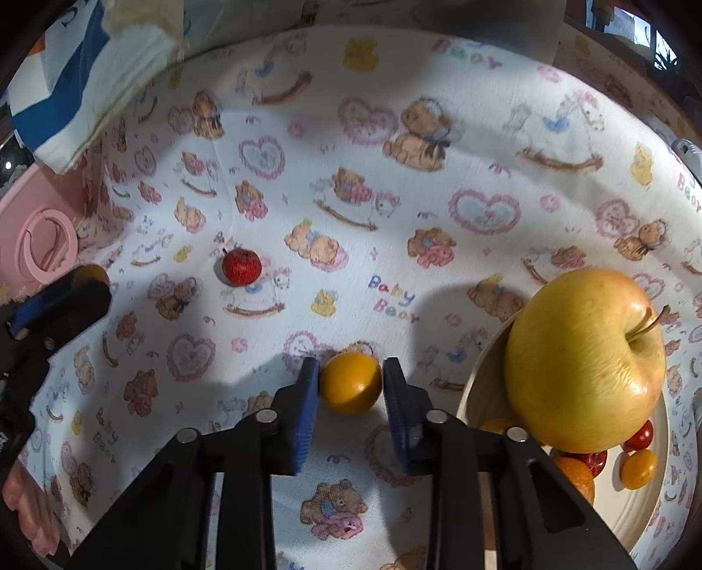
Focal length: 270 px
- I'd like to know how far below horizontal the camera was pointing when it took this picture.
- 52°
